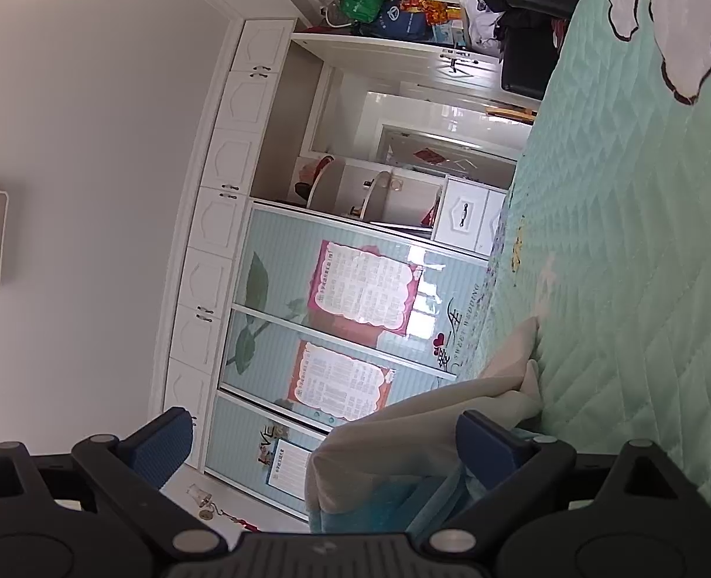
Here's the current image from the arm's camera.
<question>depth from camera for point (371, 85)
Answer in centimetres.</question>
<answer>321.7 centimetres.</answer>
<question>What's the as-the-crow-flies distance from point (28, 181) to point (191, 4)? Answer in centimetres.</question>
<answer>152.6 centimetres.</answer>
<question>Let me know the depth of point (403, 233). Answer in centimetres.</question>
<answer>252.7 centimetres.</answer>
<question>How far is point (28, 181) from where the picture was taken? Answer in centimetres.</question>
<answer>161.8 centimetres.</answer>
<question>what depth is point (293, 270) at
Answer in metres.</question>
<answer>2.698 metres.</answer>
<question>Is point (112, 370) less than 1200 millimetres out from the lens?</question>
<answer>No.</answer>
